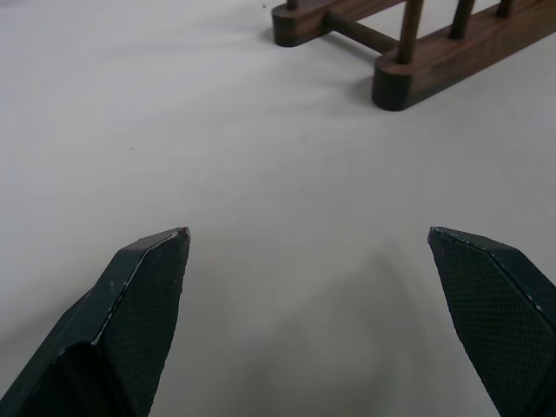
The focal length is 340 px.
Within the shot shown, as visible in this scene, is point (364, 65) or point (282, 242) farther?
point (364, 65)

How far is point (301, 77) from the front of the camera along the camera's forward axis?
0.198m

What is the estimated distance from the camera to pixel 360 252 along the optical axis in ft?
0.389

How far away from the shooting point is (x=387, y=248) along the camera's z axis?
0.388ft

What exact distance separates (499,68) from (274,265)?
0.173m

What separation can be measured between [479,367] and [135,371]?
0.245ft

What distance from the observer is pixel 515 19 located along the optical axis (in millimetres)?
178

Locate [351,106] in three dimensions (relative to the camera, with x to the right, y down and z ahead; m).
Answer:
(0.038, -0.053, 0.176)

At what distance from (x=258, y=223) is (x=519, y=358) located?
8.8 centimetres

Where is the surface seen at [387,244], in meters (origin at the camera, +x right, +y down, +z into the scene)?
(0.038, 0.012, 0.119)

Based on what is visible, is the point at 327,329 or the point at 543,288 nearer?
the point at 543,288

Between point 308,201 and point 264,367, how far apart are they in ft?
0.209

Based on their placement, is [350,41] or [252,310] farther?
[350,41]

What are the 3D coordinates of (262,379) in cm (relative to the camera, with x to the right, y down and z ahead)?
(-0.4, 4.7, 9.4)

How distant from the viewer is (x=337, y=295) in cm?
10.9

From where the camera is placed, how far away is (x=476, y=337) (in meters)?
0.078

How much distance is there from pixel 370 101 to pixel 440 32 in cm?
5.1

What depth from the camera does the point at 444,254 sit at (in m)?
0.091

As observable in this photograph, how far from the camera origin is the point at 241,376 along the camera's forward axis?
0.306 ft

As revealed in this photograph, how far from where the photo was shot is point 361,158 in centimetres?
15.0

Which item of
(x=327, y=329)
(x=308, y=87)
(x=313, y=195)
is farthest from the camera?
(x=308, y=87)

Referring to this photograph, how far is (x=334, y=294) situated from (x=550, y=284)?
0.058 m

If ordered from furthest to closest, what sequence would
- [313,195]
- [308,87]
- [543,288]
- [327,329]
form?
[308,87]
[313,195]
[327,329]
[543,288]
